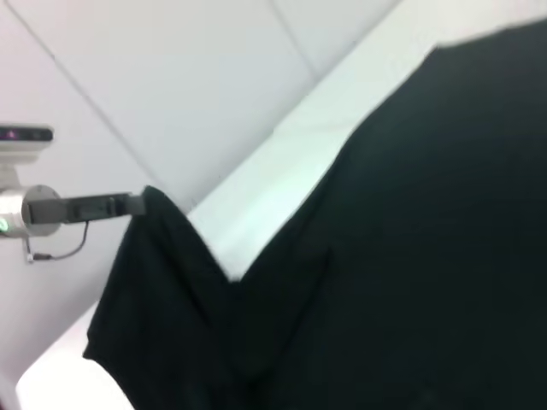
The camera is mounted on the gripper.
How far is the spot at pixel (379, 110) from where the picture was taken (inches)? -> 30.0
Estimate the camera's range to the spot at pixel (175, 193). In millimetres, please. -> 991
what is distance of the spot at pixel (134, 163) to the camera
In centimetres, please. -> 94.9
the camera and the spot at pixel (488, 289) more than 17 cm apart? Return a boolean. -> true
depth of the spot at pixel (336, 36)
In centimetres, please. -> 112.1
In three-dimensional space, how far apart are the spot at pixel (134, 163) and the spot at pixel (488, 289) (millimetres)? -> 720
